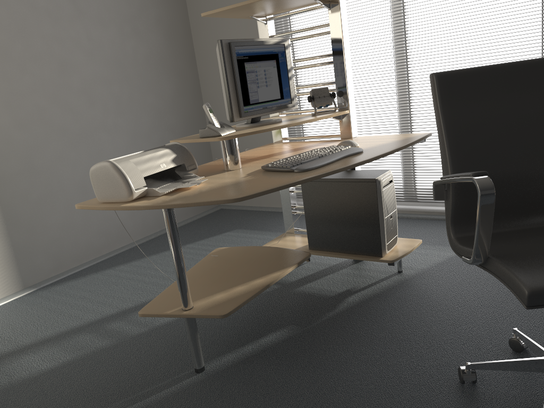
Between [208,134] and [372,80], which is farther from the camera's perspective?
[372,80]

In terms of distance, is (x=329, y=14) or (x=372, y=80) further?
(x=372, y=80)

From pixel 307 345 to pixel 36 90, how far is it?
2396 mm

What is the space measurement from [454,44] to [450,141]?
5.92 feet

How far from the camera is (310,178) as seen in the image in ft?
5.73

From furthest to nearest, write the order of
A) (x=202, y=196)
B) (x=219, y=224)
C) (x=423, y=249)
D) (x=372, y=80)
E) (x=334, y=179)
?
1. (x=219, y=224)
2. (x=372, y=80)
3. (x=423, y=249)
4. (x=334, y=179)
5. (x=202, y=196)

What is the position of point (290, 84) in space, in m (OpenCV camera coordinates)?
(0.10, -0.64, 2.52)

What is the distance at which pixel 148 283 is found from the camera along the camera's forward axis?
9.57ft

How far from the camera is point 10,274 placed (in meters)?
2.97

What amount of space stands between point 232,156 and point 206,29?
2.37 metres

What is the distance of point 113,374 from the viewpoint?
198 cm

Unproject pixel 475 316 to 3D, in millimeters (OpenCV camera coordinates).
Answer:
(879, 486, 2037)

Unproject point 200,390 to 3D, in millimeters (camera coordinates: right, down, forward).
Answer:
(-272, 710, 1790)

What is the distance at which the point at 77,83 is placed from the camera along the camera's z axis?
329cm

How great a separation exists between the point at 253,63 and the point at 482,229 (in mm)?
1439

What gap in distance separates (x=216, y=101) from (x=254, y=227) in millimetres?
1248

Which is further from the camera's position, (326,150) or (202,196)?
(326,150)

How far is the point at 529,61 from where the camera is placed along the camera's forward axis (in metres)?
1.56

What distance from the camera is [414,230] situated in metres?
3.18

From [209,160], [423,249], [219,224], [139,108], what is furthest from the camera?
[209,160]

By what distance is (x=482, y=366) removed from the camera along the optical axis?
158 centimetres

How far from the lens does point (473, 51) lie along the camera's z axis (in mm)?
2989

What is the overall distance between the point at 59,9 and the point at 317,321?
2.66 metres
